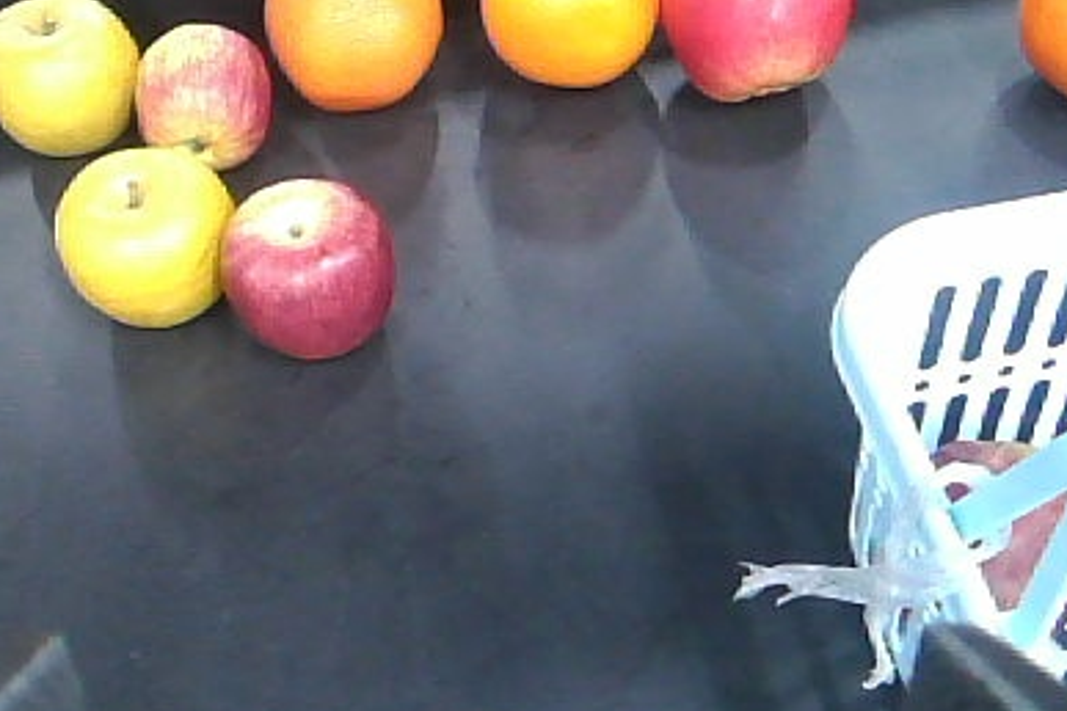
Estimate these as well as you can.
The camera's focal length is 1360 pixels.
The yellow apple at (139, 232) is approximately seven centimetres in width.
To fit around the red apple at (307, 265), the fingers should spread seven centimetres.
